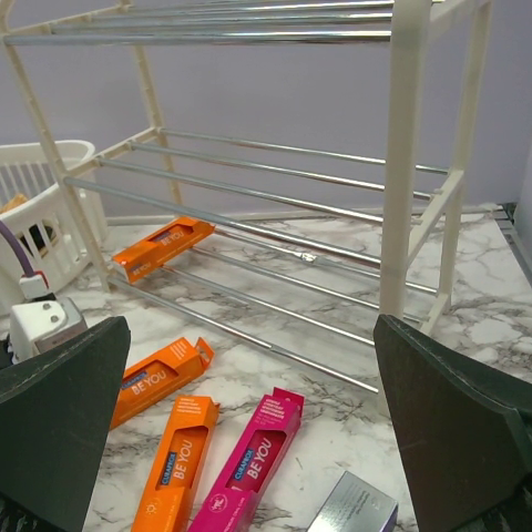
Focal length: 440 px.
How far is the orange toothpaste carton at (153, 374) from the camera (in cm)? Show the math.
True span ≈ 4.8 cm
Edge pixels: (144, 359), (166, 396)
Apparent span = sqrt((166 - 144)^2 + (396 - 359)^2) = 43 px
Depth = focal length * true span / apparent span = 440 * 4.8 / 43 = 49.1 cm
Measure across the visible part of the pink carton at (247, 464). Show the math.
True span ≈ 4.1 cm
Edge pixels: (231, 455), (270, 478)
Apparent span = sqrt((270 - 231)^2 + (478 - 455)^2) = 45 px
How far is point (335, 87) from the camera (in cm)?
66.8
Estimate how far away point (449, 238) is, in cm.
49.2
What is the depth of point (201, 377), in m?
0.515
